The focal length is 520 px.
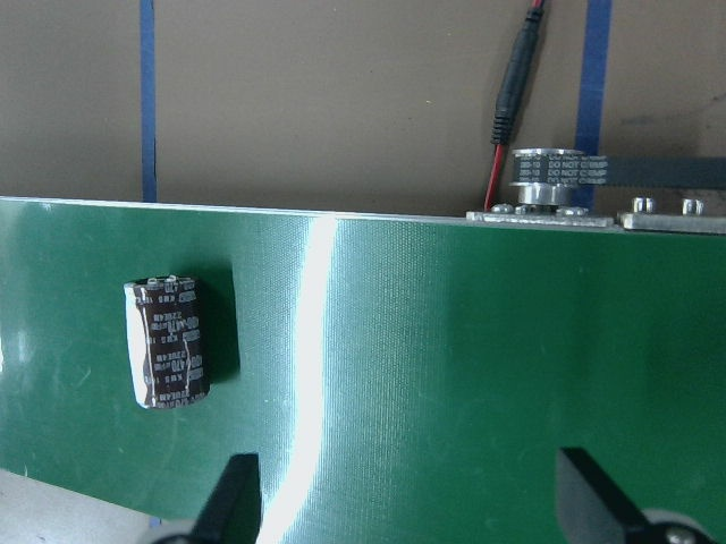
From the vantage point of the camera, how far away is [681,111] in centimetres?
22.1

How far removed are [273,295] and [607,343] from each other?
0.130m

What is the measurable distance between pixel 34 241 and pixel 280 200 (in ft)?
0.411

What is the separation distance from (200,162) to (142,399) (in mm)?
143

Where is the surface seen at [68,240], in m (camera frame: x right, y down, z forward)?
(-0.148, -0.014, 0.256)

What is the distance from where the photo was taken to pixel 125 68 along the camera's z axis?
0.313 m

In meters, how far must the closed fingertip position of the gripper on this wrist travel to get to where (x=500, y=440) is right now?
0.054

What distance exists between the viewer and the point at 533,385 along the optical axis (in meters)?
0.190

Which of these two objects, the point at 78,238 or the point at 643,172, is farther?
the point at 78,238

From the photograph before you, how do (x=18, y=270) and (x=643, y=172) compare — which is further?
(x=18, y=270)

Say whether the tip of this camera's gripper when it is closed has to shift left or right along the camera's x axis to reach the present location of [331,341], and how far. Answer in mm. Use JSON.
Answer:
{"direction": "left", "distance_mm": 26}

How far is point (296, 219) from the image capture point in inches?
8.41

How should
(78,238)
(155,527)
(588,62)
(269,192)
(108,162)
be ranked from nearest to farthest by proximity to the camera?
(588,62) → (78,238) → (269,192) → (108,162) → (155,527)

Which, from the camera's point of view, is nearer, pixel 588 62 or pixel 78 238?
pixel 588 62

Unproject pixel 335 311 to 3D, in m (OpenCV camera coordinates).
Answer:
(-0.014, 0.017, 0.213)

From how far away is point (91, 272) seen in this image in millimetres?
254

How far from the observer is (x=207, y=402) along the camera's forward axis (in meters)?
0.240

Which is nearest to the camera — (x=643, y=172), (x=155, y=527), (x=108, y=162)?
(x=643, y=172)

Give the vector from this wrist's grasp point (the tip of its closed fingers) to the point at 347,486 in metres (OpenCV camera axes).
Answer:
(-0.020, 0.032, 0.061)

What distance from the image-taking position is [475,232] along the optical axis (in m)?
0.190

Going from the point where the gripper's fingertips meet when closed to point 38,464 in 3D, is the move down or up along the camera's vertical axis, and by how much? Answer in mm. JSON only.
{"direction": "down", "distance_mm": 45}

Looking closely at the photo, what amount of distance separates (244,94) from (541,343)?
206 millimetres

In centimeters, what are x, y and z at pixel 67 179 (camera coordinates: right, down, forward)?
(-19.6, -5.8, 33.8)

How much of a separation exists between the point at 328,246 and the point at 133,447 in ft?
0.481

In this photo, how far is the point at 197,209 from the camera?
0.750 ft

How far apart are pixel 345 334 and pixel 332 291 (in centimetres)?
1.8

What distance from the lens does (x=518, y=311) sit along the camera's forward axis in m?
0.189
